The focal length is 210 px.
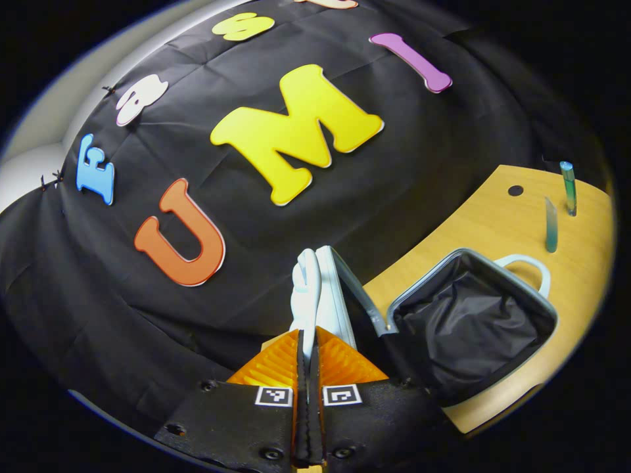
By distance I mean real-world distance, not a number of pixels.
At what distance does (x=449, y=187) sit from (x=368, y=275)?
36.4 centimetres

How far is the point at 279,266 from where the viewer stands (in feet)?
1.723

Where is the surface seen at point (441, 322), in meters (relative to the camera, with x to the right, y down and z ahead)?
(0.243, 0.185, 0.316)

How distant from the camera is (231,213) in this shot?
0.479 meters

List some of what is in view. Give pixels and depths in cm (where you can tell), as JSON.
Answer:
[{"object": "open suitcase", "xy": [472, 322], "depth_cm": 26.5}, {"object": "light wooden table", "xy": [502, 217]}]

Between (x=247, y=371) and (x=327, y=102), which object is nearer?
(x=247, y=371)

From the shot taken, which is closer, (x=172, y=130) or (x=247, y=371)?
(x=247, y=371)

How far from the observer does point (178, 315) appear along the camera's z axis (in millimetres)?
558

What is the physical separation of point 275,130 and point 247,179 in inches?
5.79

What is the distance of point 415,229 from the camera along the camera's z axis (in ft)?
1.687

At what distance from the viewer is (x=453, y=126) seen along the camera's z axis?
405 millimetres

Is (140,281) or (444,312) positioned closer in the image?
(444,312)

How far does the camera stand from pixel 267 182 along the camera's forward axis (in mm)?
456

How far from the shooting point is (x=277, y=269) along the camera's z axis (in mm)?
528

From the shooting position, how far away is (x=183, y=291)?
1.788 ft

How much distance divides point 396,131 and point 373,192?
0.611 feet

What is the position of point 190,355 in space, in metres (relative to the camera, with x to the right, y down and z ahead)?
(-0.445, 0.484, 0.534)

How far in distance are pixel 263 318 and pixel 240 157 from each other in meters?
0.520
